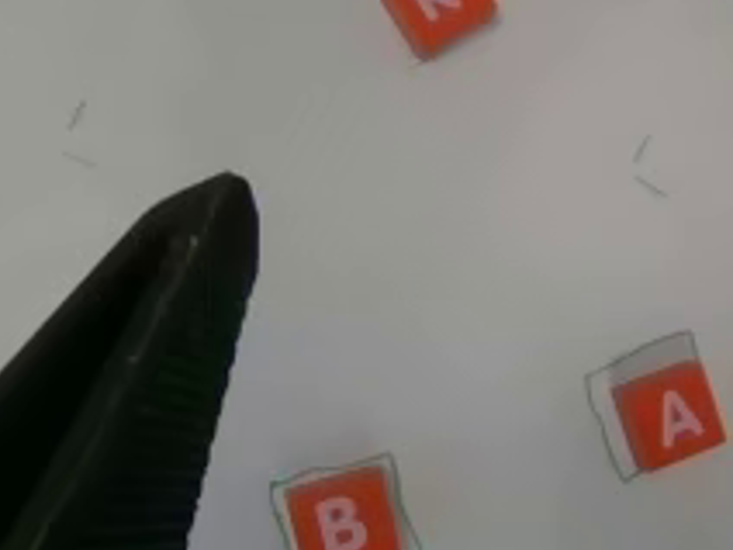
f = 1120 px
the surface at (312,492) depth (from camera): 35 cm
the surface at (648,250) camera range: 38 cm
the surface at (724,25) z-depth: 39 cm
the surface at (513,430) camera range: 37 cm
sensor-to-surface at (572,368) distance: 38 cm
